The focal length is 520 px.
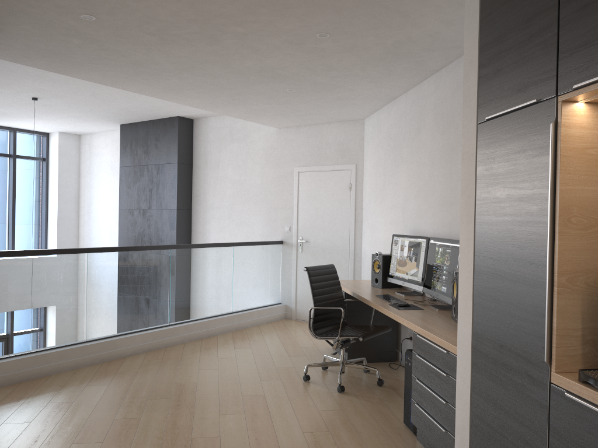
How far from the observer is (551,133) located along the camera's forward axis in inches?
77.6

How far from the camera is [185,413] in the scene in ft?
12.2

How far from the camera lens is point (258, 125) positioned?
7612 millimetres

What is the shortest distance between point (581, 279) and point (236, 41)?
2.83 meters

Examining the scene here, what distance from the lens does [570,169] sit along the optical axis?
1.95m

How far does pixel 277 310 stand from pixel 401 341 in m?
2.38

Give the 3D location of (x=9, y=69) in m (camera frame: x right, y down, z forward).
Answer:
(-3.20, -1.71, 5.72)

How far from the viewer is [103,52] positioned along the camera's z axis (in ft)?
13.4

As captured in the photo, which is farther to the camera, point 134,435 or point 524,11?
point 134,435

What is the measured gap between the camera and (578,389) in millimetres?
1827

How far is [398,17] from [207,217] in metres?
5.51

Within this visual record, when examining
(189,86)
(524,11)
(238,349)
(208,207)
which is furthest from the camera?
(208,207)

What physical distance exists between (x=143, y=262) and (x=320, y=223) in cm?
250

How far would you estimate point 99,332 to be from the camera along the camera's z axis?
198 inches

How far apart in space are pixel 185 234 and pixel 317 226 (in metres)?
2.48

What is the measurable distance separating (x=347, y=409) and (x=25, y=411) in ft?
7.58

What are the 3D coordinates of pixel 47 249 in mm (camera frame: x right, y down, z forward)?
(-2220, 229, 4562)

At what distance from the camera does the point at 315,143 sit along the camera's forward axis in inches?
277

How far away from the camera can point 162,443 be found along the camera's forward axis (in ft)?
10.6

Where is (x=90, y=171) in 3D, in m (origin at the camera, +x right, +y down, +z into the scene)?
(-4.06, -1.03, 10.10)

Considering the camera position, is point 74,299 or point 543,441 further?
point 74,299

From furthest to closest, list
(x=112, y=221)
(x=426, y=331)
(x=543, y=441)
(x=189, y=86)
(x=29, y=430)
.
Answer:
(x=112, y=221)
(x=189, y=86)
(x=29, y=430)
(x=426, y=331)
(x=543, y=441)
